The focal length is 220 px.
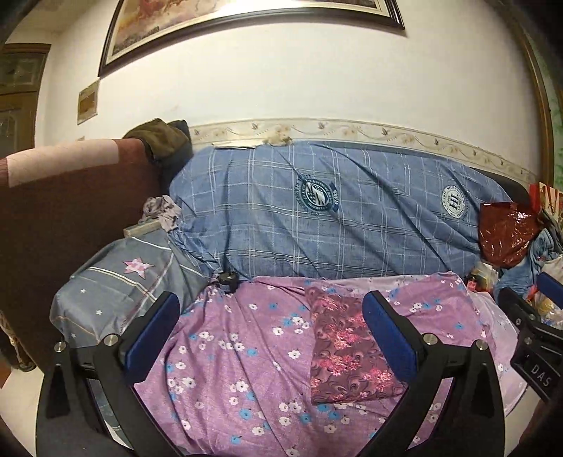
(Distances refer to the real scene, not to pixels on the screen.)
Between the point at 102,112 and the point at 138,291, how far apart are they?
4.302 feet

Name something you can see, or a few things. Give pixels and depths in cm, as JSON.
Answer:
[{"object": "purple flowered bedspread", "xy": [225, 355], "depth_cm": 39.3}]

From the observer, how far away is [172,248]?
669 mm

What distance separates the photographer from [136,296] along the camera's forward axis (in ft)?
1.439

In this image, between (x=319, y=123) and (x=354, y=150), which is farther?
(x=319, y=123)

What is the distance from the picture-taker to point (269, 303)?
22.56 inches

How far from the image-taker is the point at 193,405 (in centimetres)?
27.2

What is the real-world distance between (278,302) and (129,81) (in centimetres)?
144.1

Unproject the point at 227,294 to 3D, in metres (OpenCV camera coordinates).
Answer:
(-0.135, 0.197, 0.643)

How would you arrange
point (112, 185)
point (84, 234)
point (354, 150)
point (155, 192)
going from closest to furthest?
point (84, 234)
point (112, 185)
point (354, 150)
point (155, 192)

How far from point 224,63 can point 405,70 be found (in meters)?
0.892

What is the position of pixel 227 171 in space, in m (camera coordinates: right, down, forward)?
(-0.148, -0.205, 0.718)

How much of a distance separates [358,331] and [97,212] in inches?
31.56

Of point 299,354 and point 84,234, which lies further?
point 84,234

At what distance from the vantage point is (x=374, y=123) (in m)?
0.802

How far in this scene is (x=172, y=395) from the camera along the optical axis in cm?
28.1

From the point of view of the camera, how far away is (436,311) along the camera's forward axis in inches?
17.67

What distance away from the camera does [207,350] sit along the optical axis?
1.335 feet
